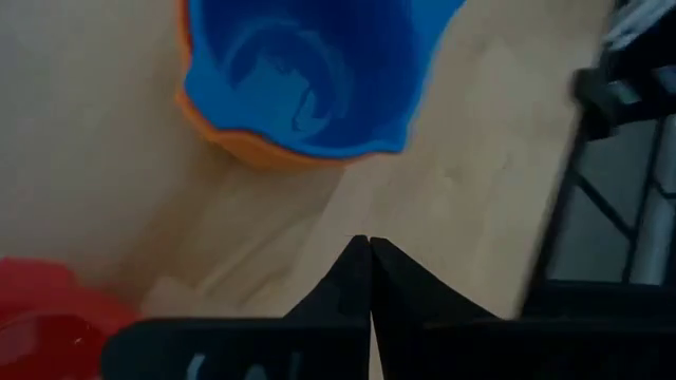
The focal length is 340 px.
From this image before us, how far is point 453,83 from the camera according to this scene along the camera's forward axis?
0.689 ft

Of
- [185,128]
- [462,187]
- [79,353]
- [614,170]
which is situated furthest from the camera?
[614,170]

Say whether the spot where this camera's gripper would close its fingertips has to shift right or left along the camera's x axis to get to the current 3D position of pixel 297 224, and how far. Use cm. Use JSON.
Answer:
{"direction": "left", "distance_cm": 3.0}

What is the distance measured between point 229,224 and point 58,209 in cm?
5.9

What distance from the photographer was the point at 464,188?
20.8 centimetres

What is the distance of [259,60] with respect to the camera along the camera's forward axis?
14.4cm

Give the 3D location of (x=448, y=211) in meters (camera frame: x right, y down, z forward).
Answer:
(0.064, 0.010, 0.201)

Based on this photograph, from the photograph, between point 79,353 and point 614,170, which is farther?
point 614,170

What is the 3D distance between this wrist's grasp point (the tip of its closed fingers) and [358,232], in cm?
6.3

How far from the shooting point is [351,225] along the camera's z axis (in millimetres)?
171

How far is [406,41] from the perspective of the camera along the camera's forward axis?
5.03 inches

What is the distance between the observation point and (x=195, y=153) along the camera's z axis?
0.461 ft

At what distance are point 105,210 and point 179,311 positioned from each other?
0.156ft

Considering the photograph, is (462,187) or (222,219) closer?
(222,219)

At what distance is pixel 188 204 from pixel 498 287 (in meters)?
0.188

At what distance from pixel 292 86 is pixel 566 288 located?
0.781 ft

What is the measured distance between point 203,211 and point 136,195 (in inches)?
0.98

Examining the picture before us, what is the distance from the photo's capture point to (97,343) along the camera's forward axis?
117mm

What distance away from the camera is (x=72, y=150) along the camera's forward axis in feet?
0.400

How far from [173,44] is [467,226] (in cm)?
18.0

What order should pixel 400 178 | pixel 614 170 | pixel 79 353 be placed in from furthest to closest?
pixel 614 170
pixel 400 178
pixel 79 353

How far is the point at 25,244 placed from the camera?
114 millimetres

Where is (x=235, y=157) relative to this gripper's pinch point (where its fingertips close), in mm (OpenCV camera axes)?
(-55, -35, 38)

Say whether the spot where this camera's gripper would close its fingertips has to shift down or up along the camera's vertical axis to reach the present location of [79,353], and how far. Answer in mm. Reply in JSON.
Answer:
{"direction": "down", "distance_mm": 35}

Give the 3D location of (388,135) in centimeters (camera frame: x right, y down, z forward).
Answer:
(1.6, -2.0, 11.7)

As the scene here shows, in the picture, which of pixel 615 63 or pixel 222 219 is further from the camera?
pixel 615 63

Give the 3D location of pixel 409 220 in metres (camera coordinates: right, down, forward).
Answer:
(0.038, 0.014, 0.188)
